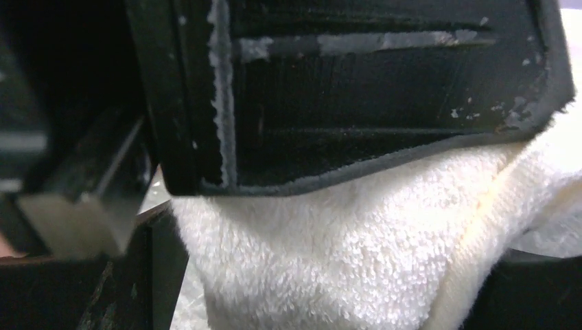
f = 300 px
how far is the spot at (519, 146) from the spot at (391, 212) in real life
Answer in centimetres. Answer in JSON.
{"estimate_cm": 3.6}
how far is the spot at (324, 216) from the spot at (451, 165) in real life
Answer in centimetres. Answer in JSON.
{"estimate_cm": 3.2}
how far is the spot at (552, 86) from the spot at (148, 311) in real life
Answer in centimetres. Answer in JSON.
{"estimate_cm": 12.9}
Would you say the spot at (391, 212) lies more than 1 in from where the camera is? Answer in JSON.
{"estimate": true}
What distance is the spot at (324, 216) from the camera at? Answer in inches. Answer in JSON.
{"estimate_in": 2.6}
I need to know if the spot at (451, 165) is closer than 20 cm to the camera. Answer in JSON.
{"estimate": true}
